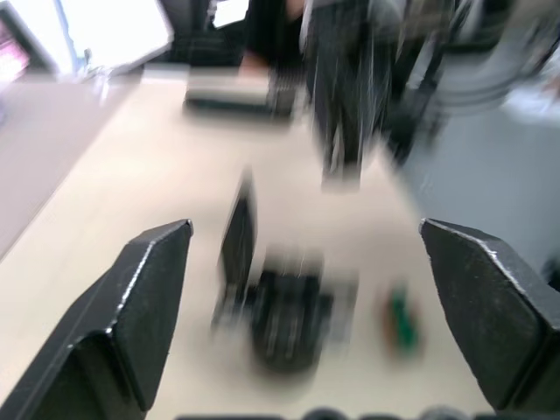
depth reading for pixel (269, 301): 19.6 cm
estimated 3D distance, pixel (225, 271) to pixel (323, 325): 6.2 cm
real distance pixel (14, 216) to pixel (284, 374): 31.1 cm
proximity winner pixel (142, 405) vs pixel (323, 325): Pixel (142, 405)
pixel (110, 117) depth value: 52.5 cm
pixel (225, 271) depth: 18.9 cm
